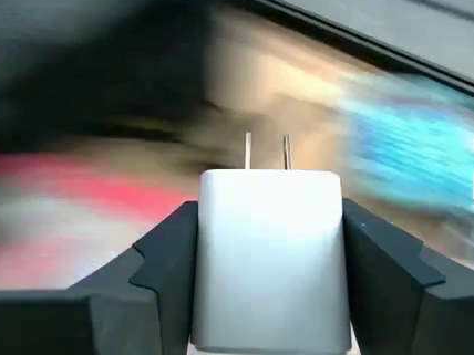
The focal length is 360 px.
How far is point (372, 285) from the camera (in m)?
0.077
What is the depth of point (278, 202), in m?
0.091
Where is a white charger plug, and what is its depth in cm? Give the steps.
Location: (271, 309)
Endpoints: (198, 242), (342, 244)
Size in pixels = sqrt((342 - 198)^2 + (244 - 242)^2) = 144 px
True size ≈ 3.5 cm
Distance from the camera = focal length * true size / size in pixels = 360 * 3.5 / 144 = 8.8 cm
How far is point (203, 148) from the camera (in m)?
0.355
